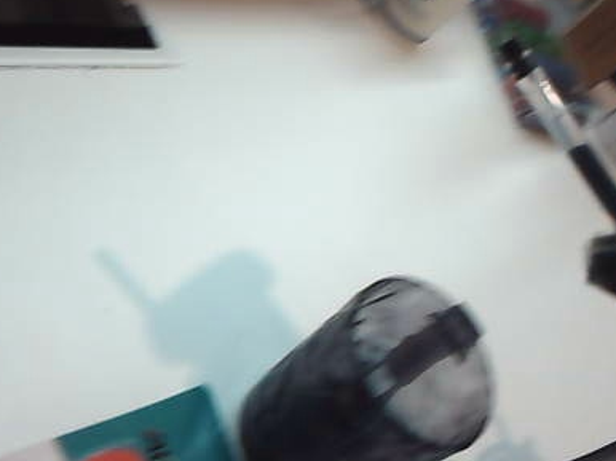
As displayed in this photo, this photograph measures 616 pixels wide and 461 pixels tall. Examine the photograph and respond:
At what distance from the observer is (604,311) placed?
59.5cm

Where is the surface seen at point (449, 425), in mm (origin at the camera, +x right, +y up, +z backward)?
(57, -79, -295)

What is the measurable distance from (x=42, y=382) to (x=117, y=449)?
43mm

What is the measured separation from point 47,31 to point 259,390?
240mm

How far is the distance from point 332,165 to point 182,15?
0.476 feet

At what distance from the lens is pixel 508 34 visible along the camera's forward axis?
2.348 ft

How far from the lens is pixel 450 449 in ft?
0.949

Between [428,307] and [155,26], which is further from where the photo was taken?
[155,26]

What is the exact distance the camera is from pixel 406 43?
649 millimetres

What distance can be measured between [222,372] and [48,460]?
9.3cm

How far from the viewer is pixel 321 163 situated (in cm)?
49.2

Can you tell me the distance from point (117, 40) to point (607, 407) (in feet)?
1.390

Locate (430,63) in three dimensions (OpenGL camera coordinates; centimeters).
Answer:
(11.1, 15.3, -65.4)

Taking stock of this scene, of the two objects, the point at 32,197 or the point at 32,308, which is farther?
the point at 32,197

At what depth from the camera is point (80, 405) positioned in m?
0.317

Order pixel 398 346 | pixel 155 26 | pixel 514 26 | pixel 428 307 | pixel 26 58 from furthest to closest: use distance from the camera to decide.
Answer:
pixel 514 26, pixel 155 26, pixel 26 58, pixel 428 307, pixel 398 346

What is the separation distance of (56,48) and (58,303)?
162mm

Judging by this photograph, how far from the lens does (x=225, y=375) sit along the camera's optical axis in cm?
36.4

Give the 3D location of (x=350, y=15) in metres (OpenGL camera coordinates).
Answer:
(0.037, 0.186, -0.620)

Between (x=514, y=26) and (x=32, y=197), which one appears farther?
(x=514, y=26)

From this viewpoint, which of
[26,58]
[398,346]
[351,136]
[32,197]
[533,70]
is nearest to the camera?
[533,70]

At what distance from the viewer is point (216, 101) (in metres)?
0.467

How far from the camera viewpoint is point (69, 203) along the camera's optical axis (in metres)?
0.366
